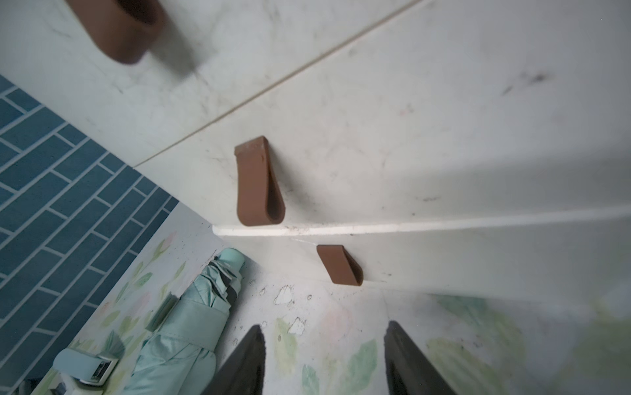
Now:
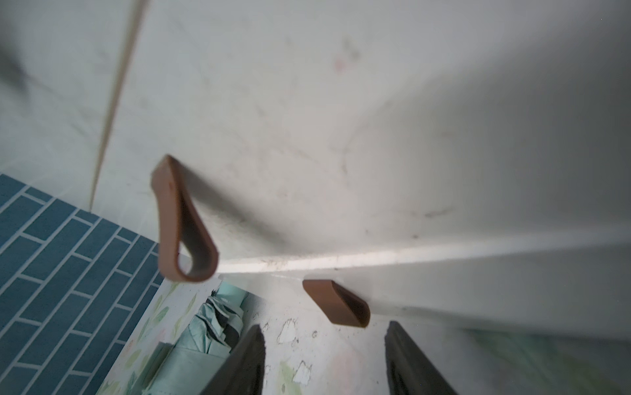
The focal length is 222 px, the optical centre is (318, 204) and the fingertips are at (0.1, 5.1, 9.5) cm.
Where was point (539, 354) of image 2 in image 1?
[476, 310]
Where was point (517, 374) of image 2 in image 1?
[461, 322]
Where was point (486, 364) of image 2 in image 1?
[441, 317]
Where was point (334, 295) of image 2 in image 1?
[343, 257]
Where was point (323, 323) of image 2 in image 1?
[317, 288]
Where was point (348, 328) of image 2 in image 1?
[342, 290]
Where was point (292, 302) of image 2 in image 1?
[292, 270]
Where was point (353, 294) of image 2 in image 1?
[354, 259]
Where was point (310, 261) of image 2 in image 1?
[330, 228]
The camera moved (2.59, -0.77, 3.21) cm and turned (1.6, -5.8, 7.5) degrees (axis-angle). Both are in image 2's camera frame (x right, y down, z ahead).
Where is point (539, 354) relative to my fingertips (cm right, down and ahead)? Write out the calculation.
In image 1: (476, 310)
Lens distortion: small
Corrected for the turn = (476, 310) rotated by (-1.6, 5.8, -7.5) degrees = (530, 302)
Parallax in y = 302 - 354 = -52 px
Pixels from centre = 302 - 204 = 98 px
Depth = (focal length · move down - pixels from centre · move ahead) / parallax = (222 · (-0.77) - 98 · 3.21) / (-52) = (-170.94 - 314.58) / (-52) = -485.52 / (-52) = 9.3 cm
Right of the camera ≈ 9.3 cm
Down from the camera ≈ 5.9 cm
Offset = (right, down, depth) - fingertips = (9.3, 5.9, 9.3) - (0.1, 5.1, 9.5) = (9.2, 0.8, -0.2) cm
Is that point where the fingertips would close? no
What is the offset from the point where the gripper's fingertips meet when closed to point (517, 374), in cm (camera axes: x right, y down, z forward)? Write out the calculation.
In image 1: (461, 322)
Lens distortion: small
Corrected for the turn = (461, 322) rotated by (-1.6, 5.8, -7.5) degrees = (514, 317)
Parallax in y = 317 - 374 = -57 px
Pixels from centre = 317 - 204 = 113 px
Depth = (focal length · move down - pixels from centre · move ahead) / parallax = (222 · (-0.77) - 113 · 3.21) / (-57) = (-170.94 - 362.73) / (-57) = -533.67 / (-57) = 9.4 cm
Right of the camera ≈ 8.5 cm
Down from the camera ≈ 6.7 cm
Offset = (right, down, depth) - fingertips = (8.5, 6.7, 9.4) - (0.1, 5.1, 9.5) = (8.4, 1.6, -0.1) cm
Is that point where the fingertips would close? no
